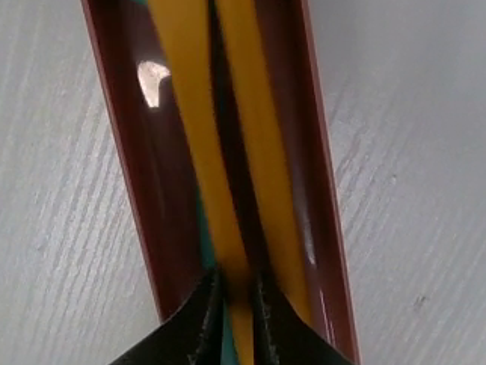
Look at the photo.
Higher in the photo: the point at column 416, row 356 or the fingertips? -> the fingertips
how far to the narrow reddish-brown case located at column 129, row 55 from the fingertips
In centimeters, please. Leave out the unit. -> 6
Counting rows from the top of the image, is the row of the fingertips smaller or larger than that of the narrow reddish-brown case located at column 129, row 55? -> larger
